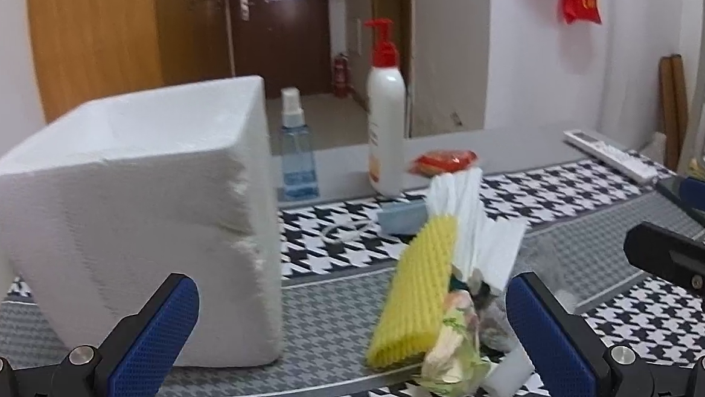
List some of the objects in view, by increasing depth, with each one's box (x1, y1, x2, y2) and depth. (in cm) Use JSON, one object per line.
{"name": "yellow foam net", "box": [366, 216, 457, 369], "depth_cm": 20.6}
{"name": "crumpled plastic wrapper", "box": [479, 235, 578, 353], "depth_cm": 27.2}
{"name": "white folded paper", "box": [426, 167, 528, 292], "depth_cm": 29.5}
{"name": "white pump bottle", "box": [366, 19, 406, 197], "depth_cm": 38.5}
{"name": "white power strip", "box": [564, 131, 659, 185], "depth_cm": 41.8}
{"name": "blue spray bottle", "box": [281, 88, 319, 201], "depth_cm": 42.8}
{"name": "red plastic packet", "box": [410, 150, 478, 177], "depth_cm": 47.1}
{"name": "red fire extinguisher", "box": [333, 53, 350, 98], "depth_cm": 372.7}

